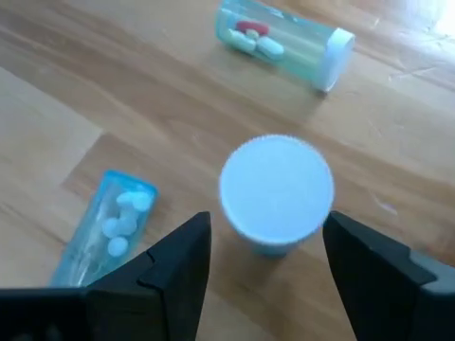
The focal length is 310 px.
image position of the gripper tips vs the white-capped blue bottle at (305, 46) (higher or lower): Lower.
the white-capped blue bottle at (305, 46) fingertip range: 3 inches.
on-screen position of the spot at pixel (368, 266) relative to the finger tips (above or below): Below.
